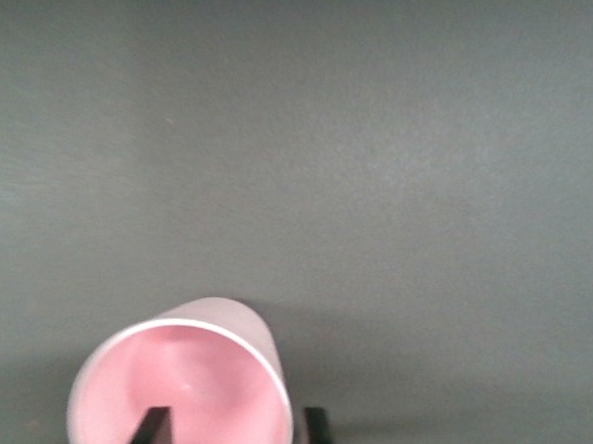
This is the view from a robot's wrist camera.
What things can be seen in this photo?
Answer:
A pink cup, two dark gripper tips and a plain surface are in view.
I want to know how far the surface at [146, 152] is from the camera. In mm, please. A rough figure will do. Just the number.
Answer:
256
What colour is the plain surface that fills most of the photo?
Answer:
Grey
Does the gap between the lens and the surface at [473, 150] exceed 100 mm?
Answer:
Yes
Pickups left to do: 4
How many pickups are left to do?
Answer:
4 pickups
Can you tell if the cup at [215, 400] is more than 100 mm away from the camera?
Answer:
Yes
So how far away from us is the surface at [398, 432] in this picture? In mm, please. A rough figure will do. Just the number.
Answer:
252
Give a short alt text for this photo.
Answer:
Pink cup near a gripper's tips
